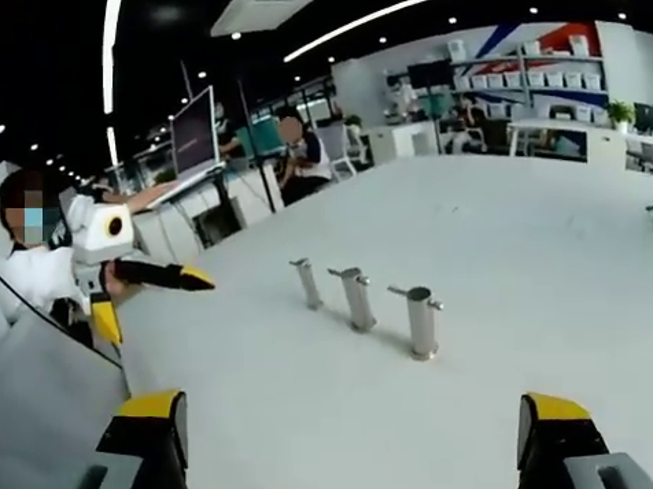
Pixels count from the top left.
Q: Looking at this photo, is point (165, 359) or point (445, 488) farther from where the picture was taken? Reply in plain English.
A: Between point (445, 488) and point (165, 359), the one that lies farther from the camera is point (165, 359).
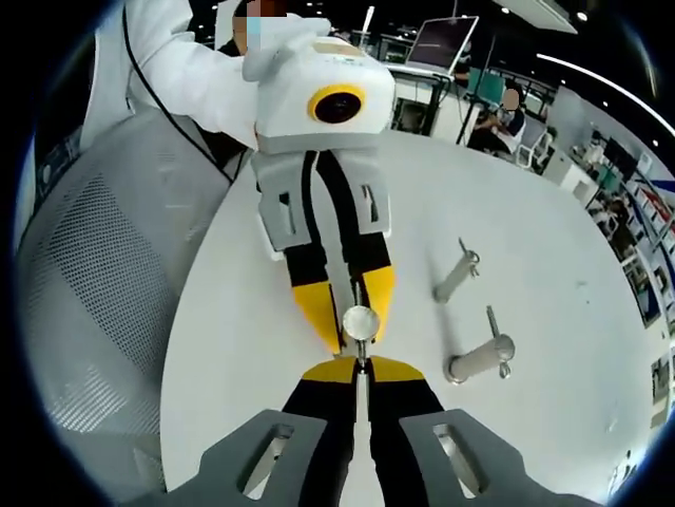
Q: Looking at this photo, is point (495, 167) or point (290, 355) farther from where the picture was taken? Reply in plain English.
A: Between point (290, 355) and point (495, 167), the one that lies farther from the camera is point (495, 167).
